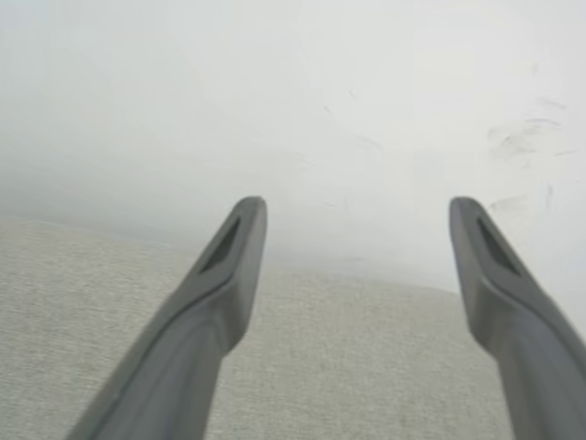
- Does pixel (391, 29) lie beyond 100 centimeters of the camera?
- No.
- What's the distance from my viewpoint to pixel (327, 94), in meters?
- The camera is 0.521 meters from pixel (327, 94).
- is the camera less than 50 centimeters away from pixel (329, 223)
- No.
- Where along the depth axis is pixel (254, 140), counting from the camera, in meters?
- 0.561 meters or so.
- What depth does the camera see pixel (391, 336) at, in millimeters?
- Around 391 millimeters.
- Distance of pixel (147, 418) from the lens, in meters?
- I'd say 0.067 meters.
